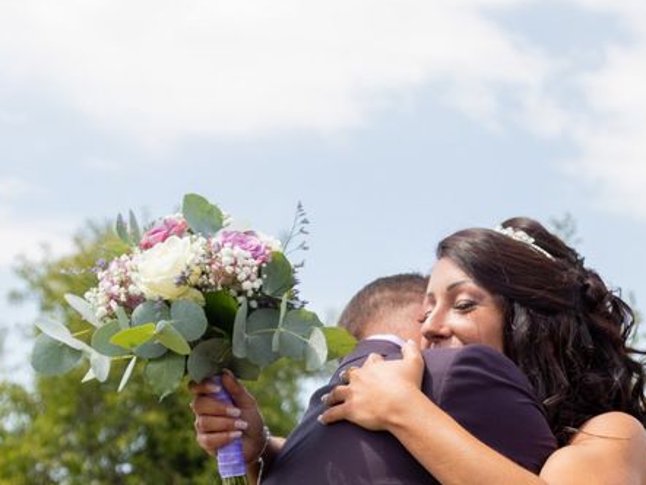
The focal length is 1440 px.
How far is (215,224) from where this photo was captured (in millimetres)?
3922

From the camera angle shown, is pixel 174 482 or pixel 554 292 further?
pixel 174 482

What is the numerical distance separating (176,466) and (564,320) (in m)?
10.7

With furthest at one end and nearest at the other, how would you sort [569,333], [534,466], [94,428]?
[94,428] → [569,333] → [534,466]

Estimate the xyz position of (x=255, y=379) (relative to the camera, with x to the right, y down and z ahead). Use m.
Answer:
(-0.19, 0.38, 4.01)

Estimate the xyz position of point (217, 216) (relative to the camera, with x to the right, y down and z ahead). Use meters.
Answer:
(-0.29, -0.07, 3.93)

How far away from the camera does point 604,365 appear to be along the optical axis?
4.04 metres

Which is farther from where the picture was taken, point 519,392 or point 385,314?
point 385,314

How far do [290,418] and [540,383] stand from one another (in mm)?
10988

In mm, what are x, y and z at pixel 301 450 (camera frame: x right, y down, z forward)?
(-52, 509, 3510)

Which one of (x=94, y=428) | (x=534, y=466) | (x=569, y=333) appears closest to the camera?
(x=534, y=466)

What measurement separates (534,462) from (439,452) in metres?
0.26

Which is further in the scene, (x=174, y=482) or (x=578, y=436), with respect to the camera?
(x=174, y=482)

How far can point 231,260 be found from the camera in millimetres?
3734

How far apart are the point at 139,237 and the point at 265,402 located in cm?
1054

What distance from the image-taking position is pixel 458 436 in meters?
3.20

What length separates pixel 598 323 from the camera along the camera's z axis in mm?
4094

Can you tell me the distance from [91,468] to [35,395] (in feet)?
3.71

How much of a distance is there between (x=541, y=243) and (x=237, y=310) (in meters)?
0.99

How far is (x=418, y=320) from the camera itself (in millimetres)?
4052

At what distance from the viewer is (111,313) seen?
152 inches

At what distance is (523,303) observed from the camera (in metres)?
3.93

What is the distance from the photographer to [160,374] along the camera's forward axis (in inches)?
147
